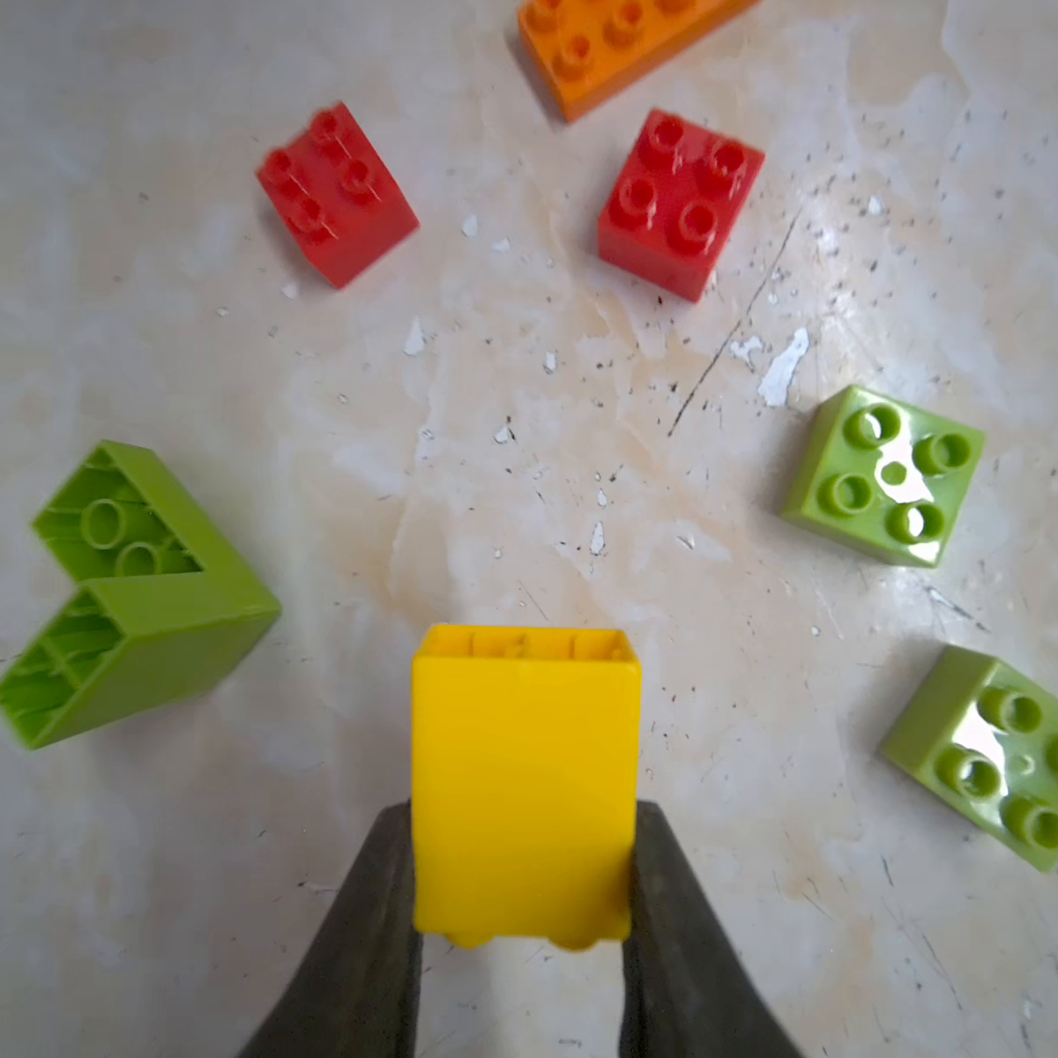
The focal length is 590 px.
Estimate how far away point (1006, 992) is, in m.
0.14
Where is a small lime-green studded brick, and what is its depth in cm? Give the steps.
Location: (1012, 758)
Edge pixels: (961, 812), (1046, 692)
Size in the image = √((1046 - 961)² + (812 - 692)²) = 147 px
Actual size ≈ 3.0 cm
Distance = focal length · actual size / size in the image = 590 · 3.0 / 147 = 12.0 cm
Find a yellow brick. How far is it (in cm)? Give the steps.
Location: (525, 699)
Edge pixels: (412, 784), (635, 791)
Size in the image = √((635 - 412)² + (791 - 784)²) = 223 px
Actual size ≈ 3.1 cm
Distance = focal length · actual size / size in the image = 590 · 3.1 / 223 = 8.2 cm
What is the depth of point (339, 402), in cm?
18.0
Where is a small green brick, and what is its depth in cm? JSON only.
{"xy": [172, 607], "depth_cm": 13.5}
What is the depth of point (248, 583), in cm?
16.8
